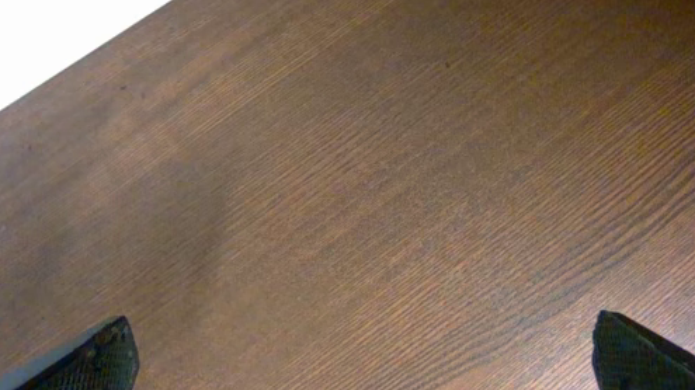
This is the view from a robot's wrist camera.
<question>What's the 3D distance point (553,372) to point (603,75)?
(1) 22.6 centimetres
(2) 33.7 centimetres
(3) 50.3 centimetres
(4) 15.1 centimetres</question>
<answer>1</answer>
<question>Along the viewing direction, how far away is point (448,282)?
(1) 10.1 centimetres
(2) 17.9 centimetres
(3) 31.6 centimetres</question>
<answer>3</answer>
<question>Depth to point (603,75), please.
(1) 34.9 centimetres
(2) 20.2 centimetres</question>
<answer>1</answer>
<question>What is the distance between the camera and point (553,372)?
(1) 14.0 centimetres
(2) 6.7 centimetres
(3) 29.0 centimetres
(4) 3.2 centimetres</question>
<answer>3</answer>
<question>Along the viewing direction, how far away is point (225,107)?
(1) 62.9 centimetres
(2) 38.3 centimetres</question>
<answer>2</answer>
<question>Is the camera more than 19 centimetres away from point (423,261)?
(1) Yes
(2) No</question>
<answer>1</answer>
